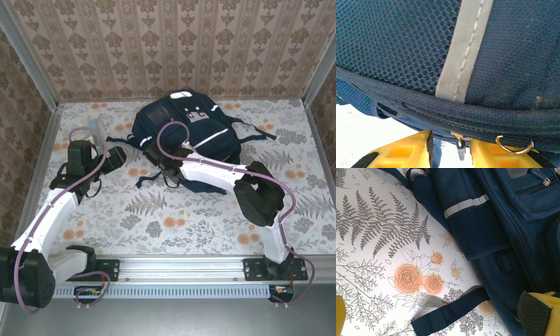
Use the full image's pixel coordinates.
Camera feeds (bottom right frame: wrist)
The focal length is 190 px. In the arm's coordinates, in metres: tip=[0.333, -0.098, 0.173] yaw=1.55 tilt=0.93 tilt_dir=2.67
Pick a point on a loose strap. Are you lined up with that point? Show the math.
Loose strap: pixel (449, 313)
Going straight down, the gripper lands at: (366, 303)
Offset right in the image: about 0.107 m
Offset up in the image: about -0.013 m
Image right, in the arm's axes = (cos(yaw), sin(yaw)) = (cos(1.55), sin(1.55)) = (0.021, 1.000)
Image up, in the arm's axes = (-sin(yaw), cos(yaw)) = (-1.000, 0.021)
Move = offset right * image right + offset up * image up = 0.107 * (0.021, 1.000) + (-0.013) * (-1.000, 0.021) = (0.015, 0.107) m
Target = tip + move = (0.333, -0.098) + (0.015, 0.107) = (0.348, 0.009) m
Distance to move = sqrt(0.015^2 + 0.107^2) = 0.108 m
Lined up (within 0.02 m)? 0.108 >= 0.02, so no
